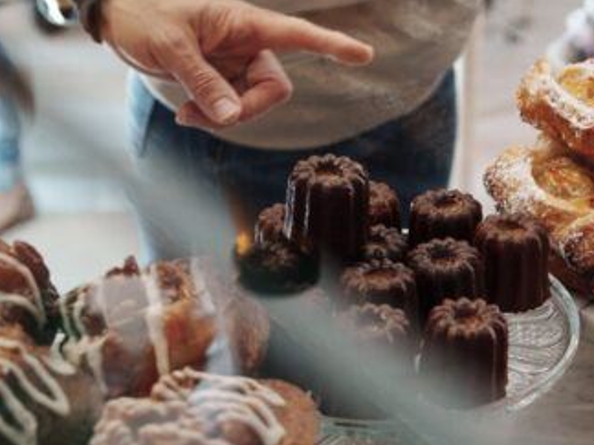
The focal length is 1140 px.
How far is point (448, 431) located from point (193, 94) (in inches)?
12.1

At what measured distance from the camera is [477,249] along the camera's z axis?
88 centimetres

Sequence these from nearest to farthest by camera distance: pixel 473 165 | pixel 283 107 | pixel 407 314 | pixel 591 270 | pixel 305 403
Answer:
1. pixel 305 403
2. pixel 407 314
3. pixel 591 270
4. pixel 283 107
5. pixel 473 165

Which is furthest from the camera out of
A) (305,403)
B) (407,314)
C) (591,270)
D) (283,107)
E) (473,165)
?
(473,165)

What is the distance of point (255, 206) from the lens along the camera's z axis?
1.04 m

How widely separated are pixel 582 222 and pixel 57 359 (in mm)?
557

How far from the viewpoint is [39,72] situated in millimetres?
728

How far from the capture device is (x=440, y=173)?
1424 mm

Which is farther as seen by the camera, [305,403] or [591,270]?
[591,270]

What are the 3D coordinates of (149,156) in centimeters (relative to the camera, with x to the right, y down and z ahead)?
(-12, -5, 92)

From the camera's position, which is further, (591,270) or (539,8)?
(539,8)

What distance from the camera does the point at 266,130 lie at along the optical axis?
1.23 meters

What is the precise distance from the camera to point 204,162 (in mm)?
1239

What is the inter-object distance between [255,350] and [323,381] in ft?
0.20

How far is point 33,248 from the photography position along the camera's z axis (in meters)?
0.66

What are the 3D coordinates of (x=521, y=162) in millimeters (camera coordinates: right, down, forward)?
(214, -58, 1087)

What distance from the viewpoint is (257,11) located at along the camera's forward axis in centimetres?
85

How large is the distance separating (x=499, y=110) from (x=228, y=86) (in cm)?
107

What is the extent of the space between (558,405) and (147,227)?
0.50m

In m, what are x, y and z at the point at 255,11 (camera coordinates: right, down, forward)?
(-0.03, -0.16, 0.85)

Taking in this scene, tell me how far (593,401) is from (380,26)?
45 centimetres

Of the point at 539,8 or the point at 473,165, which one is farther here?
the point at 539,8

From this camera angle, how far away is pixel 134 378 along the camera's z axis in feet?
2.02
